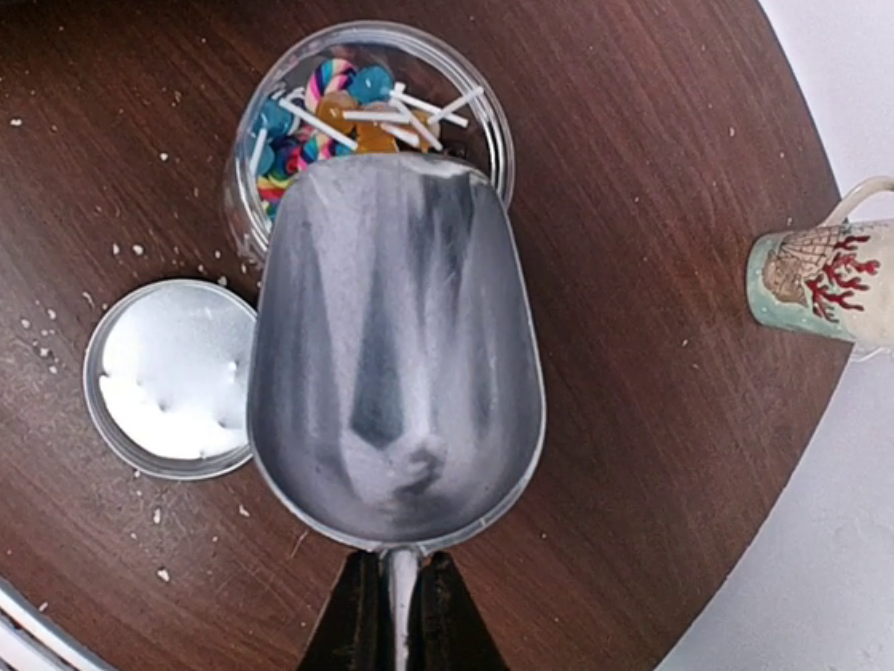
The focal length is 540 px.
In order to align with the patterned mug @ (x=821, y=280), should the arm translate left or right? right
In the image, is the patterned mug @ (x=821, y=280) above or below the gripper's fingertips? Above
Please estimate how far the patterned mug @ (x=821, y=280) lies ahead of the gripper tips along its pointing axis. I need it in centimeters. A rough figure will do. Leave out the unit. 21
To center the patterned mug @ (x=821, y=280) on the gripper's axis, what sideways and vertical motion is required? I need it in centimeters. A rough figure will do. 30 to the right and 3 down
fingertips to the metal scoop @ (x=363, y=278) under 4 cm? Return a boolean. False
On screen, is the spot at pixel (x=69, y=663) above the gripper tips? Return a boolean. False
